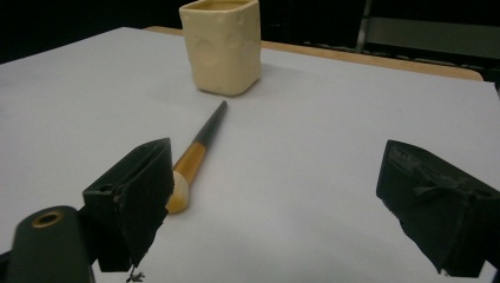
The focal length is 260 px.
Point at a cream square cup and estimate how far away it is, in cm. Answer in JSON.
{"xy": [221, 21], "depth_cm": 28.6}
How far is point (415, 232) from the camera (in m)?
0.076
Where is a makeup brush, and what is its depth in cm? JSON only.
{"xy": [186, 166], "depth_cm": 22.6}
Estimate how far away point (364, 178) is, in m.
0.225
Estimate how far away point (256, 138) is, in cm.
28.0
